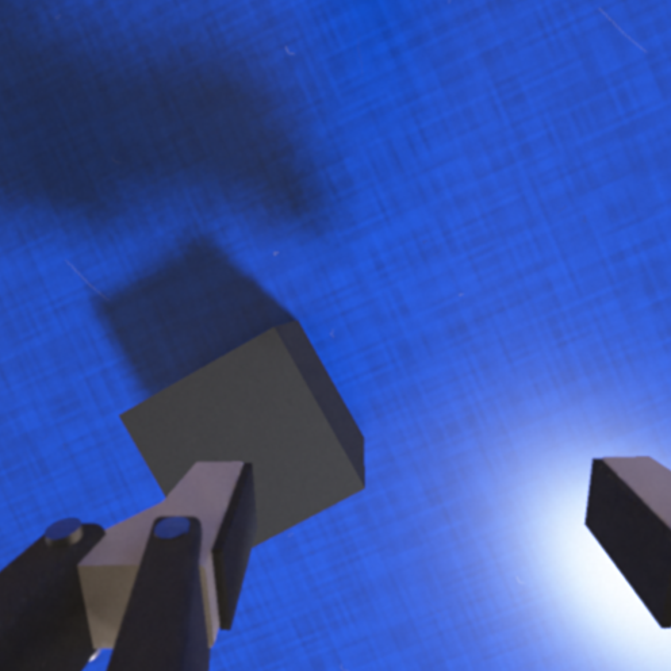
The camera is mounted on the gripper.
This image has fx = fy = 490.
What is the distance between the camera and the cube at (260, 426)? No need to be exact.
roughly 14 centimeters
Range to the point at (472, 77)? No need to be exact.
roughly 18 centimeters
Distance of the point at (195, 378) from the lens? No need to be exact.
roughly 14 centimeters
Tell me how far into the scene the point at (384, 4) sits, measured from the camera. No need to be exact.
roughly 18 centimeters
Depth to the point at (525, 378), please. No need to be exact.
roughly 19 centimeters
